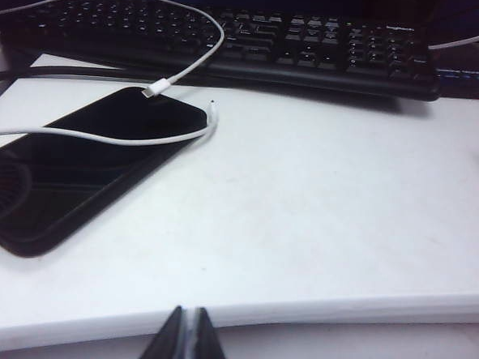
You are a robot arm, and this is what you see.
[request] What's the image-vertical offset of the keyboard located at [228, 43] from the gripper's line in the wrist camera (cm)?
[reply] up: 0.7
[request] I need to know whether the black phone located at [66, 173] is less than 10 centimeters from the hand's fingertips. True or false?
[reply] False
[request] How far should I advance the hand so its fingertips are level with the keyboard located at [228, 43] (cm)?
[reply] 32.0
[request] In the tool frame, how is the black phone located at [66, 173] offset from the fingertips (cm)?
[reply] left: 8.7, down: 3.2, forward: 12.5
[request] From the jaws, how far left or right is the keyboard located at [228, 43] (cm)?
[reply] right: 0.8
